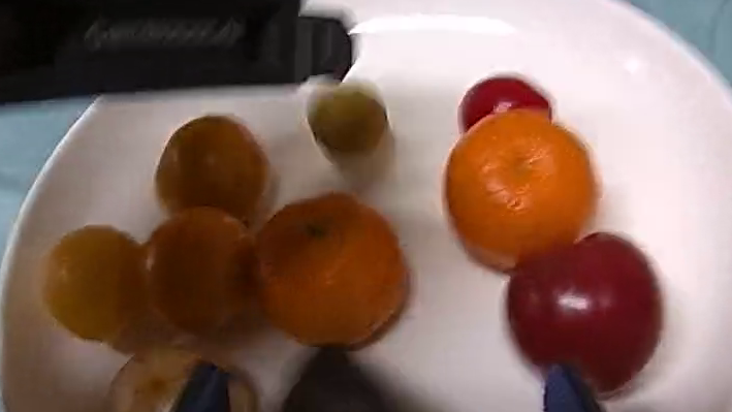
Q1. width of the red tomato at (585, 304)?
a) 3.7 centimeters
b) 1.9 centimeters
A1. a)

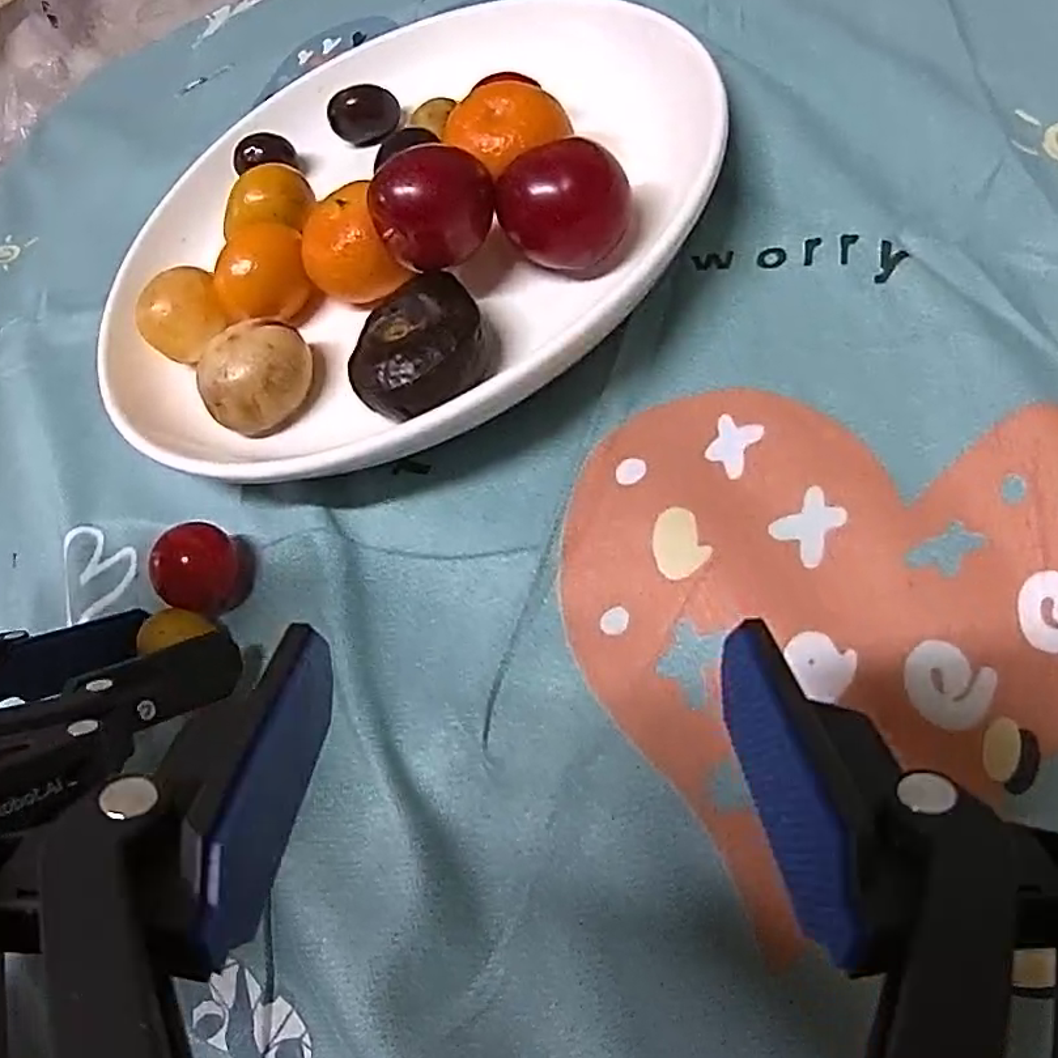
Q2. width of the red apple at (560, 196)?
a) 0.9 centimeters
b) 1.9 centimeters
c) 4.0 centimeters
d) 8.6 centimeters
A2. c)

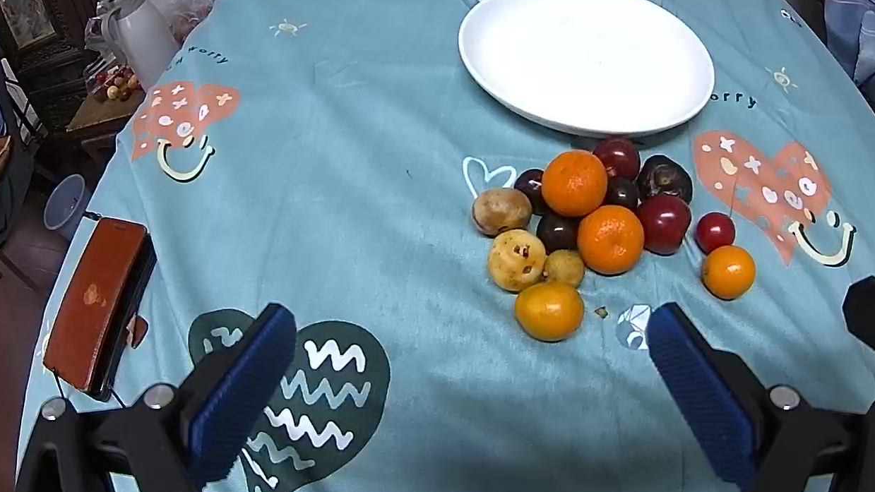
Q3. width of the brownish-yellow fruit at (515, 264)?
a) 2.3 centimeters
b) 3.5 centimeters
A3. b)

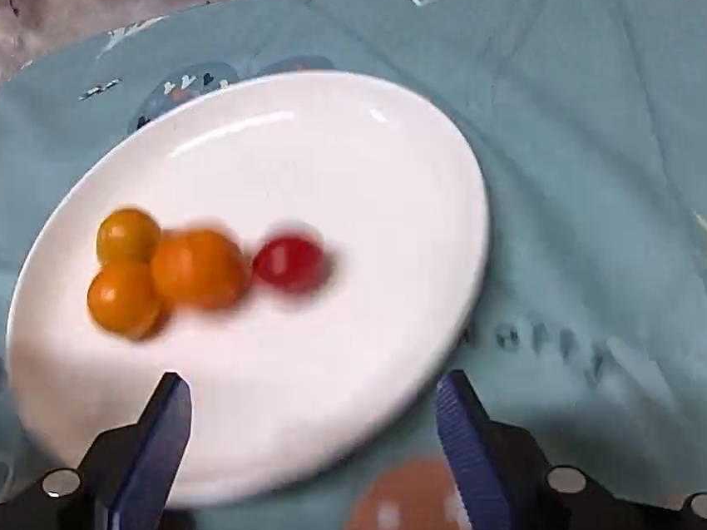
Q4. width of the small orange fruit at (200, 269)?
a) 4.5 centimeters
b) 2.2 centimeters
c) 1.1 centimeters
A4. a)

